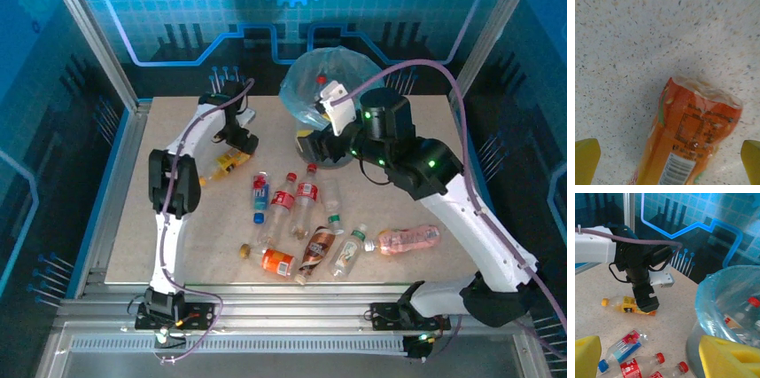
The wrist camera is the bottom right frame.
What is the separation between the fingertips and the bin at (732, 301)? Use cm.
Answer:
40.7 centimetres.
